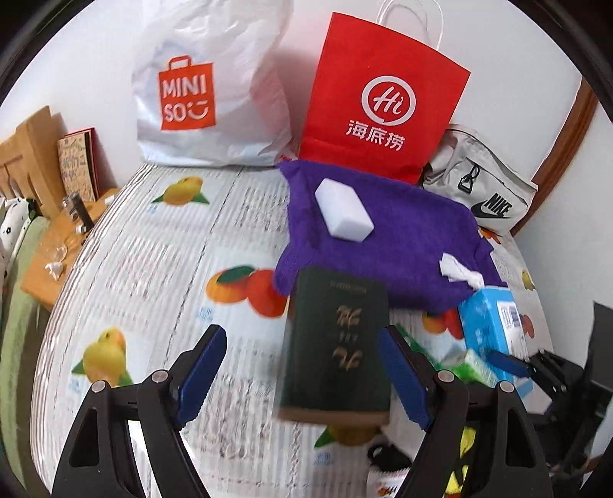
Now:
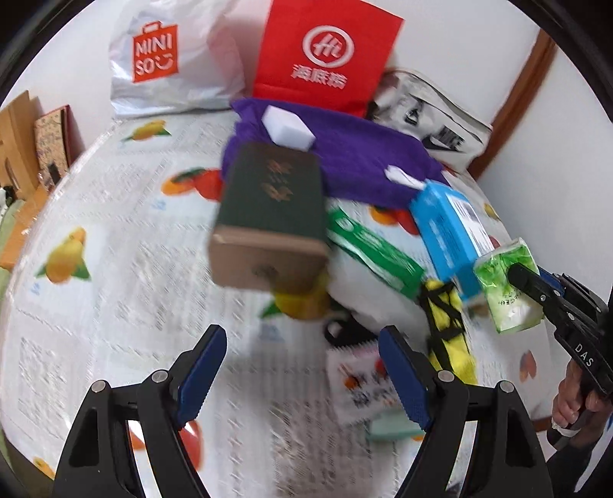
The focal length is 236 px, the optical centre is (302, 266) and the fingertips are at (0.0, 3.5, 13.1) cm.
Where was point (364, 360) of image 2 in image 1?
[397, 480]
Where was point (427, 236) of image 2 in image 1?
[470, 342]
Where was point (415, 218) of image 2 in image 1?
[462, 320]
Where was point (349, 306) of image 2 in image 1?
[394, 444]
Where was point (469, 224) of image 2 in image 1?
[511, 334]
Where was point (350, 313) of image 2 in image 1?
[392, 443]
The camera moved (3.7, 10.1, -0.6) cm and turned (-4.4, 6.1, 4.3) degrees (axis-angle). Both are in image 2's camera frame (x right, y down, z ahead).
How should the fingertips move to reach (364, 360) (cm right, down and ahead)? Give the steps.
Same point in image 1: (397, 480)
Lens distortion: too large to triangulate
Depth by eye ≈ 15.6 cm
Right of the camera ≈ 4.5 cm
Down from the camera ≈ 6.8 cm
From the fingertips = (right, down, depth) − fingertips = (4.5, 6.8, 15.6) − (0.0, 3.5, 13.1) = (4.5, 3.3, 2.5) cm
Would the fingertips close on that exact spot? no
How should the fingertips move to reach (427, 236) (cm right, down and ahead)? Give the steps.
Same point in image 1: (470, 342)
Lens distortion: too large to triangulate
Depth by eye ≈ 27.1 cm
Right of the camera ≈ 16.0 cm
Down from the camera ≈ -3.8 cm
From the fingertips = (right, down, depth) − fingertips = (16.0, -3.8, 27.1) − (0.0, 3.5, 13.1) = (16.0, -7.3, 14.0) cm
Would the fingertips close on that exact spot? no
